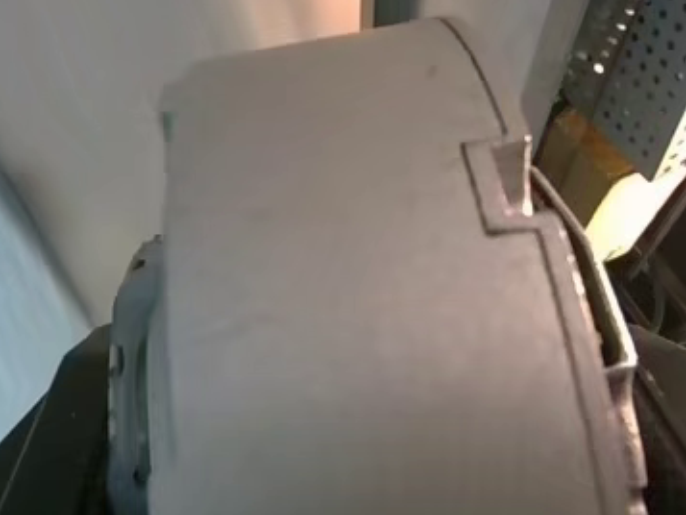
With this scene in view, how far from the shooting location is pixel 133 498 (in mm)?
66

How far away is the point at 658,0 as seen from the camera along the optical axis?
858 mm

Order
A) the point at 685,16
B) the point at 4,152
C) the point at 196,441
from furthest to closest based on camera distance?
1. the point at 685,16
2. the point at 4,152
3. the point at 196,441

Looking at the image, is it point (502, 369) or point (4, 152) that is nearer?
point (502, 369)

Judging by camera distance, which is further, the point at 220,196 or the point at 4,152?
the point at 4,152

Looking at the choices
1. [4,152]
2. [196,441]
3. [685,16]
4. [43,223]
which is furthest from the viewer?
[685,16]

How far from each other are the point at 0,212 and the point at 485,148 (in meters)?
0.605

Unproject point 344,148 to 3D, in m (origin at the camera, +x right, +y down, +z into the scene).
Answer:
(0.000, -0.010, 0.071)

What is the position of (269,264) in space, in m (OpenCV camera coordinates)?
(-0.006, 0.001, 0.065)

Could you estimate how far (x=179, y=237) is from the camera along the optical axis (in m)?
0.066

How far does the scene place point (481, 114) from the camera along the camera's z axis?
73 millimetres

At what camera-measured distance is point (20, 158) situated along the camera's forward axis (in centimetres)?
69.7

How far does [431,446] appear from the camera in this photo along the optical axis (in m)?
0.061

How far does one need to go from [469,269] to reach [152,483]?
3.2 cm

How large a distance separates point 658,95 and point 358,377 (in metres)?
0.907

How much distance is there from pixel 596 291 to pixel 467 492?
0.078 feet

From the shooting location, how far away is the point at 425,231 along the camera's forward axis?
0.067m

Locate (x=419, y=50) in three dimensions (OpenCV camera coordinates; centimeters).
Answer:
(0.8, -2.1, 7.8)

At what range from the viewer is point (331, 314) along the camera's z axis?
6.3 centimetres

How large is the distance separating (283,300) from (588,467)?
28 mm

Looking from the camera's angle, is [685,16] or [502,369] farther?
[685,16]

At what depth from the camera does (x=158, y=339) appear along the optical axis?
0.064m
